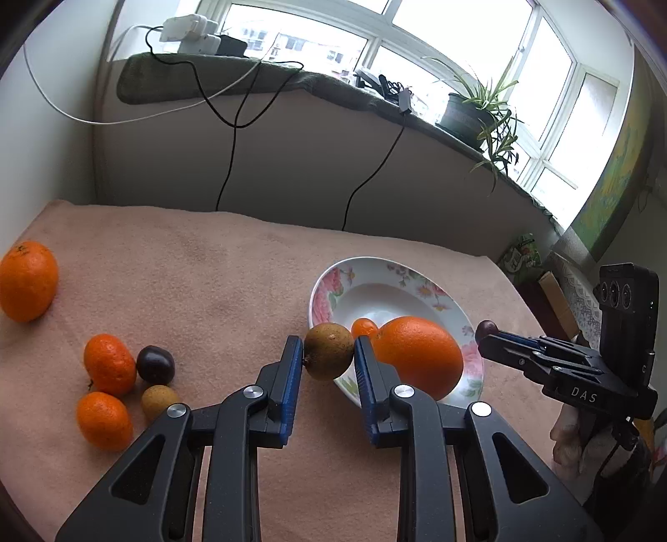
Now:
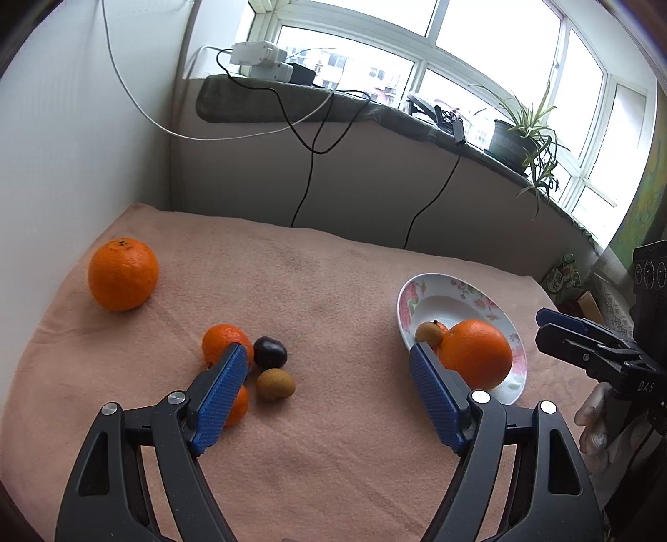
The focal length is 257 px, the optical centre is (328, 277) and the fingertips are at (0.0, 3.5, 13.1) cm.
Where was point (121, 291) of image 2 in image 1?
[19, 301]
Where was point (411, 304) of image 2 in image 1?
[333, 296]
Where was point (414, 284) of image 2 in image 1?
[337, 272]
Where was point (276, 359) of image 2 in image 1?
[160, 373]
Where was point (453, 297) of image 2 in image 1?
[391, 285]
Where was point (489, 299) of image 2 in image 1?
[435, 286]
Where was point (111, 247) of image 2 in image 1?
[11, 254]
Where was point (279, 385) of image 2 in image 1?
[160, 407]
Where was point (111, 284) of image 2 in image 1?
[10, 294]
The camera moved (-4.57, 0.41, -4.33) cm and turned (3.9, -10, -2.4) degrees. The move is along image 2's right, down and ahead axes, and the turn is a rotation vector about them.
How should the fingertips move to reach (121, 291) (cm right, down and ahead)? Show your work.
Same point in image 1: (19, 301)
Lens distortion: too large to triangulate
Depth ≈ 16.1 cm
Right of the camera ≈ -17.1 cm
Down from the camera ≈ 1.2 cm
From the fingertips = (right, down, depth) - fingertips = (-17.1, 1.2, 16.1) - (0.0, 3.5, 13.1) = (-17.1, -2.3, 3.0) cm
Would closing now pinch that exact spot? no
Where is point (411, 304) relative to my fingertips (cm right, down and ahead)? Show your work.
Same point in image 1: (333, 296)
Lens distortion: too large to triangulate
Depth ≈ 25.6 cm
Right of the camera ≈ 8.6 cm
Down from the camera ≈ 2.8 cm
From the fingertips = (right, down, depth) - fingertips = (8.6, 2.8, 25.6) - (0.0, 3.5, 13.1) = (8.6, -0.7, 12.5) cm
Would closing now pinch that exact spot? no
